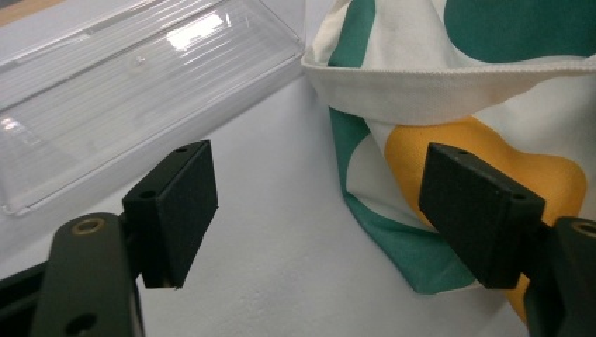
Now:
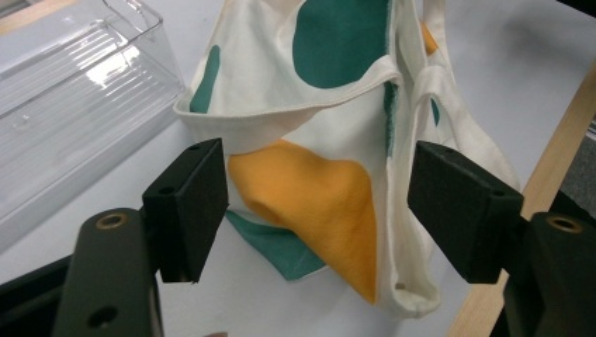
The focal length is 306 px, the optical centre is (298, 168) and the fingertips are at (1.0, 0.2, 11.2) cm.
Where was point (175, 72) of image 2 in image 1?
[295, 27]
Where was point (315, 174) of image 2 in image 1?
[512, 169]
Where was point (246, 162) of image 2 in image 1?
[416, 138]
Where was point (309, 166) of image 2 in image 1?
[504, 157]
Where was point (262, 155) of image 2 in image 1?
[441, 132]
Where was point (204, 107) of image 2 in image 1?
[356, 62]
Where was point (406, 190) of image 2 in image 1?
out of view
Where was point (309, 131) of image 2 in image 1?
[494, 112]
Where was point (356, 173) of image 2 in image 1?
[573, 176]
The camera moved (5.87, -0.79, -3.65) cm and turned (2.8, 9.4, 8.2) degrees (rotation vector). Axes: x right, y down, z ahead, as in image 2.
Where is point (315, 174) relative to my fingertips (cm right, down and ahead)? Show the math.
Match in image 1: (512, 169)
Lens distortion: small
Corrected for the turn = (512, 169) rotated by (-2.8, -9.4, -8.2) degrees = (444, 159)
Disparity in x = 444 - 315 = 129 px
Pixels from centre = 444 - 298 = 146 px
Depth = (focal length · move right - pixels from centre · move ahead) / disparity = (306 · 5.87 - 146 · (-3.65)) / 129 = (1796.22 - (-532.9)) / 129 = 2329.12 / 129 = 18.1 cm
Right of the camera = (x - centre x) · depth / focal length = (315 - 298) · 18.1 / 306 = 1.0 cm
Down from the camera = (y - centre y) · depth / focal length = (174 - 168) · 18.1 / 306 = 0.4 cm
Offset = (right, down, depth) - fingertips = (1.0, 0.4, 18.1) - (1.0, 0.2, 11.2) = (0.0, 0.2, 6.9) cm
Between the fingers? no
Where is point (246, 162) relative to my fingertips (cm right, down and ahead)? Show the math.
Match in image 1: (416, 138)
Lens distortion: small
Corrected for the turn = (416, 138) rotated by (-2.8, -9.4, -8.2) degrees = (357, 142)
Disparity in x = 357 - 246 = 111 px
Pixels from centre = 357 - 298 = 59 px
Depth = (focal length · move right - pixels from centre · move ahead) / disparity = (306 · 5.87 - 59 · (-3.65)) / 111 = (1796.22 - (-215.35)) / 111 = 2011.57 / 111 = 18.1 cm
Right of the camera = (x - centre x) · depth / focal length = (246 - 298) · 18.1 / 306 = -3.1 cm
Down from the camera = (y - centre y) · depth / focal length = (162 - 168) · 18.1 / 306 = -0.4 cm
Offset = (right, down, depth) - fingertips = (-3.1, -0.4, 18.1) - (1.0, 0.2, 11.2) = (-4.1, -0.6, 6.9) cm
Between the fingers? no
